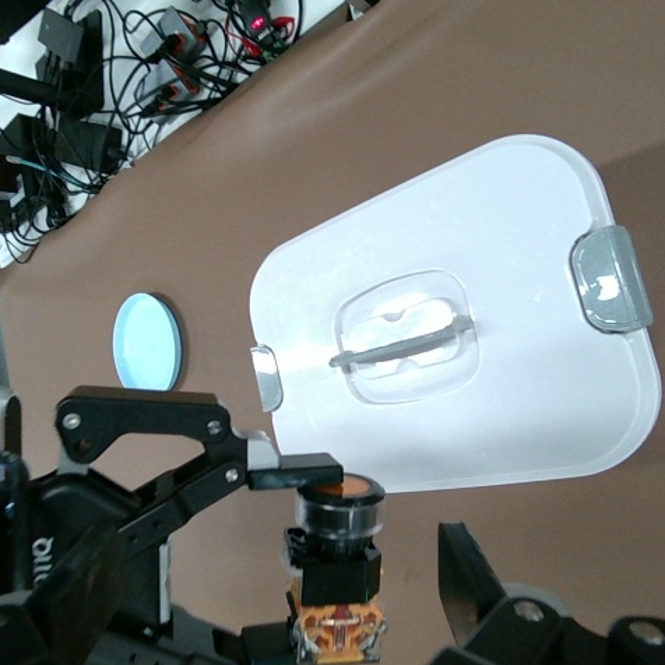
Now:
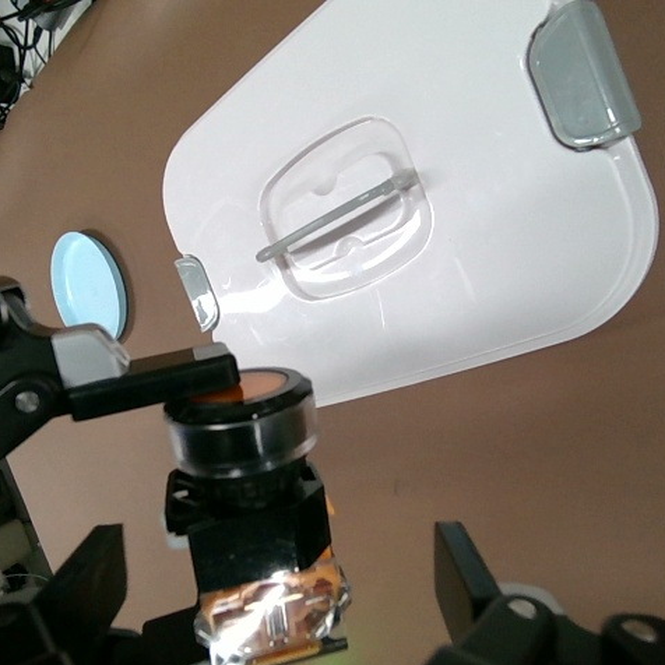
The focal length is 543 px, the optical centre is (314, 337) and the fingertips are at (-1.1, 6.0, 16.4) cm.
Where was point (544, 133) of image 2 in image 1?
[577, 313]
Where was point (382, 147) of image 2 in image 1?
[446, 294]
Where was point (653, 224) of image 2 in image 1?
[656, 397]
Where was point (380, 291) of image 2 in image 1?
[428, 407]
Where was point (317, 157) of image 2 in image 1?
[390, 290]
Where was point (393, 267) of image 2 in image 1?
[441, 390]
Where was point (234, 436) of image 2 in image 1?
[336, 514]
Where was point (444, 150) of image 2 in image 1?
[497, 308]
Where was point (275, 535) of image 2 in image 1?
[350, 579]
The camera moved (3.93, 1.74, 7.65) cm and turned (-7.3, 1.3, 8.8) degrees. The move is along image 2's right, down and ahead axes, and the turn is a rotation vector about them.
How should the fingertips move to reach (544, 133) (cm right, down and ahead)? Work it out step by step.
In image 1: (577, 313)
Lens distortion: small
Without the rotation = (577, 313) rotated by (7.3, -1.3, -8.8) degrees = (555, 204)
Parallax in y = 204 − 133 = 71 px
Pixels from centre = 204 − 337 = -133 px
Depth = (focal length × move down − pixels from centre × move ahead) ÷ parallax = (543 × 1.74 − (-133) × 7.65) ÷ 71 = (944.82 − (-1017.45)) ÷ 71 = 1962.27 ÷ 71 = 27.6 cm
Right of the camera ≈ 11.8 cm
Down from the camera ≈ -10.5 cm
From the fingertips = (right, down, depth) − fingertips = (11.8, -10.5, 27.6) − (-1.1, 6.0, 16.4) = (12.9, -16.5, 11.2) cm
Between the fingers? no
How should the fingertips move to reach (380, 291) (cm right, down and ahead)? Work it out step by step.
In image 1: (428, 407)
Lens distortion: small
Without the rotation = (428, 407) rotated by (7.3, -1.3, -8.8) degrees = (419, 320)
Parallax in x = 419 − 380 = 39 px
Pixels from centre = 419 − 314 = 105 px
Depth = (focal length × move right − pixels from centre × move ahead) ÷ parallax = (543 × 3.93 − 105 × 7.65) ÷ 39 = (2133.99 − 803.25) ÷ 39 = 1330.74 ÷ 39 = 34.1 cm
Right of the camera = (x − centre x) × depth ÷ focal length = (380 − 314) × 34.1 ÷ 543 = 4.1 cm
Down from the camera = (y − centre y) × depth ÷ focal length = (291 − 337) × 34.1 ÷ 543 = -2.9 cm
From the fingertips = (right, down, depth) − fingertips = (4.1, -2.9, 34.1) − (-1.1, 6.0, 16.4) = (5.2, -8.9, 17.7) cm
Between the fingers? no
